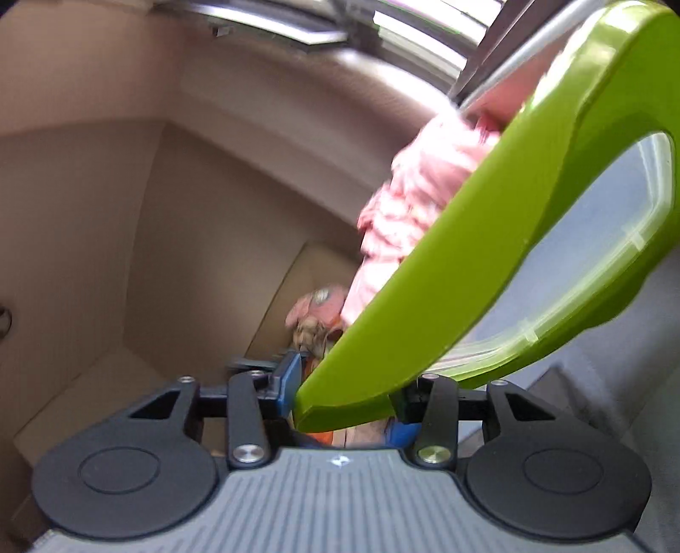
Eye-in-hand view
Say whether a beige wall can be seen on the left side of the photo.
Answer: yes, it can
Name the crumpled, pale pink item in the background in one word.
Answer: cloth
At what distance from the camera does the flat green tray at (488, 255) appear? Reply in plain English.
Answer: Looks like 64 millimeters.
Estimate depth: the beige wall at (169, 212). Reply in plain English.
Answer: It's about 2171 millimeters away.
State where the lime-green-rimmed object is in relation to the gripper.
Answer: between its two fingers
